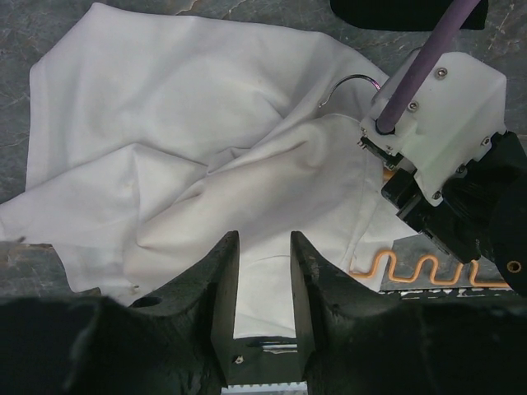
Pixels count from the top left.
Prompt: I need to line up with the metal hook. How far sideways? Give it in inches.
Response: My estimate is 4 inches to the right.

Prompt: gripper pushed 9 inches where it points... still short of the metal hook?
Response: no

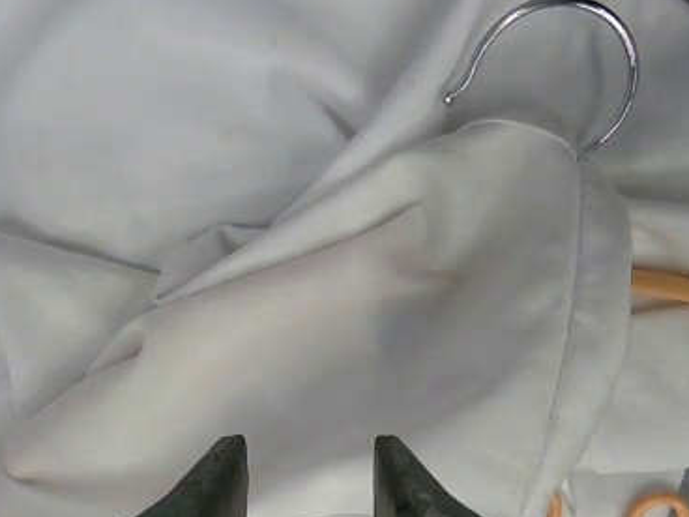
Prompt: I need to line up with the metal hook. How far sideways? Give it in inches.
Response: My estimate is 3 inches to the right.

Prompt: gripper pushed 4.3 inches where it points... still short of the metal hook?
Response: yes

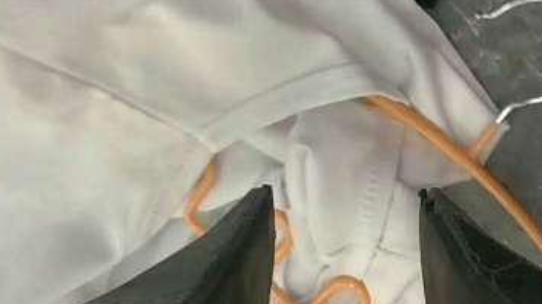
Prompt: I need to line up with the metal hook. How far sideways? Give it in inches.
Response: My estimate is 3 inches to the right.

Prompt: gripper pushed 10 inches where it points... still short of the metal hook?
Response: no

